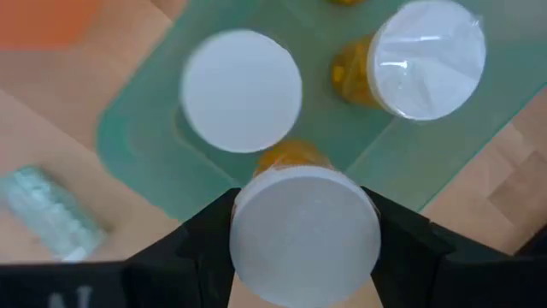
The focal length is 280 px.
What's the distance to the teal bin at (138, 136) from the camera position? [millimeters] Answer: About 173 mm
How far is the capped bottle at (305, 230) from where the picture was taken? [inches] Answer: About 3.1 in
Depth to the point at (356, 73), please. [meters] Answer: About 0.133 m
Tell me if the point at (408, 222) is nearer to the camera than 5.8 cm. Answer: No
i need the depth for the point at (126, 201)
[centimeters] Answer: About 18.1 cm
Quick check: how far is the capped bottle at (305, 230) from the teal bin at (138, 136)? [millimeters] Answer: About 137 mm
